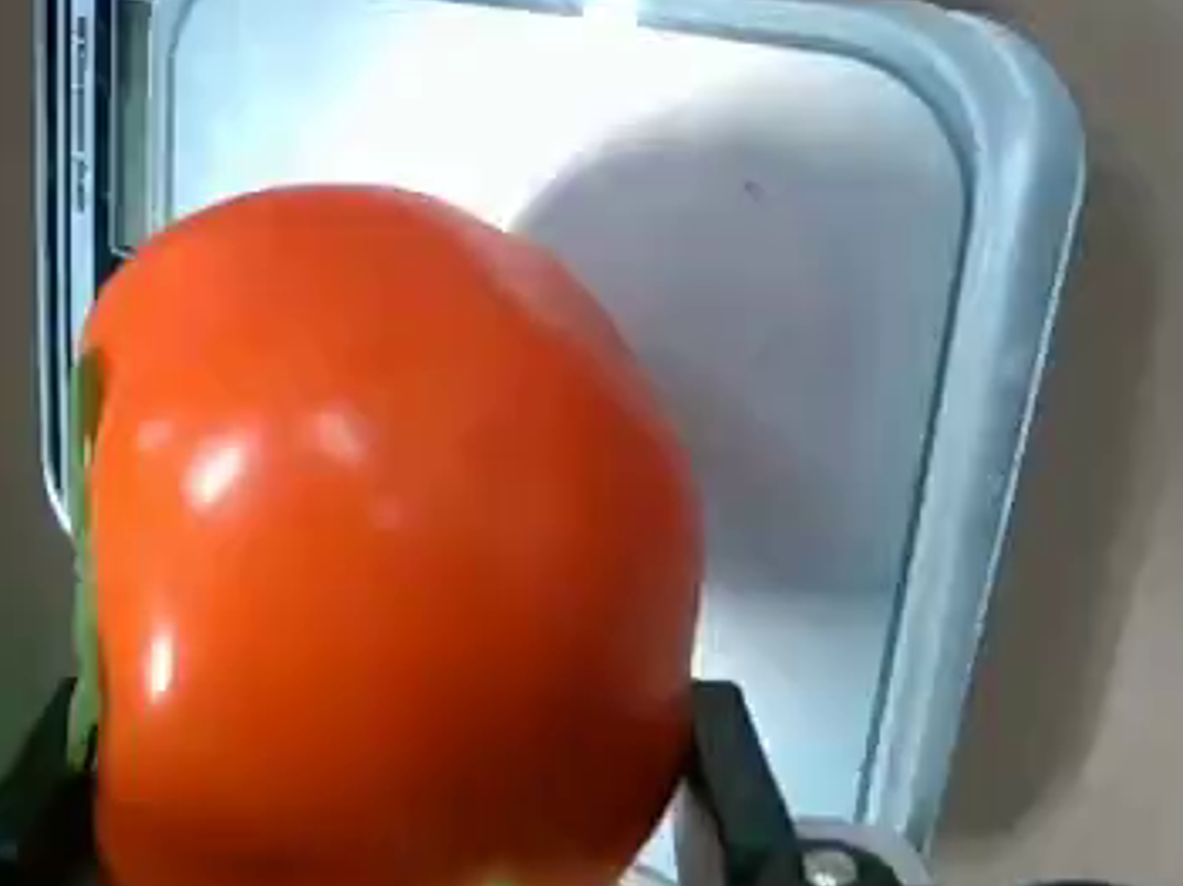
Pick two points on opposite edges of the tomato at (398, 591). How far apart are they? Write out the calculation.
True size: about 6.1 cm
Endpoints: (91, 598), (697, 585)
Size in pixels = sqrt((697 - 91)^2 + (598 - 585)^2) = 606 px
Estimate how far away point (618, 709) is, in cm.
12.8
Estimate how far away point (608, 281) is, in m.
0.189
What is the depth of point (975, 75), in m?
0.159
